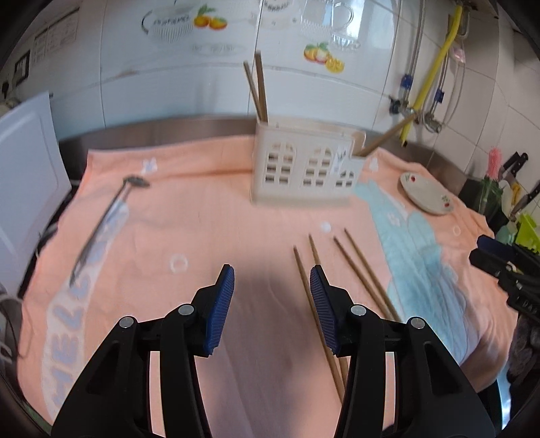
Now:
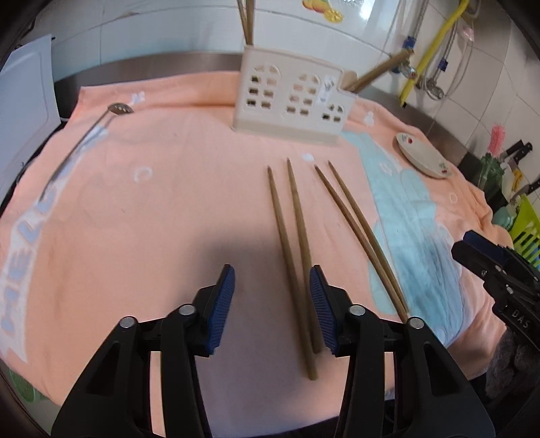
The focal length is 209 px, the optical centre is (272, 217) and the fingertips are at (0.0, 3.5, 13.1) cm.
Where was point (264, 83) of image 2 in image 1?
[281, 160]
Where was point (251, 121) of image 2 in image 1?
[270, 196]
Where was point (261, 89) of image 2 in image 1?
[278, 167]
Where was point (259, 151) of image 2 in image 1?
[281, 228]
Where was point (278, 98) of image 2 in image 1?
[295, 173]
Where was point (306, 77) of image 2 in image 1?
[320, 151]
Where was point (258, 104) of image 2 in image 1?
[276, 180]
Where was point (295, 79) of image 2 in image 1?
[310, 154]
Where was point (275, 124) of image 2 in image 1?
[293, 196]
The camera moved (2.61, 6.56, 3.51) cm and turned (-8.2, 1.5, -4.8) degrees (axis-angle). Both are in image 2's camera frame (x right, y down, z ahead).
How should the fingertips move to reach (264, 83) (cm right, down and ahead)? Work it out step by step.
In image 1: (281, 160)
Lens distortion: too large to triangulate
Depth ≈ 25.3 cm
Right of the camera ≈ -1.2 cm
Down from the camera ≈ -19.3 cm
Offset = (right, down, depth) - fingertips = (-1.2, -19.3, 25.3) - (0.0, 3.5, 13.1) = (-1.2, -22.8, 12.2) cm
Between the fingers? no
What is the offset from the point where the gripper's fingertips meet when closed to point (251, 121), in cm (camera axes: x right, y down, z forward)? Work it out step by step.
In image 1: (270, 196)
Lens distortion: too large to triangulate
Depth ≈ 30.1 cm
Right of the camera ≈ -3.3 cm
Down from the camera ≈ -15.1 cm
Offset = (right, down, depth) - fingertips = (-3.3, -15.1, 30.1) - (0.0, 3.5, 13.1) = (-3.3, -18.6, 17.0) cm
Between the fingers? no
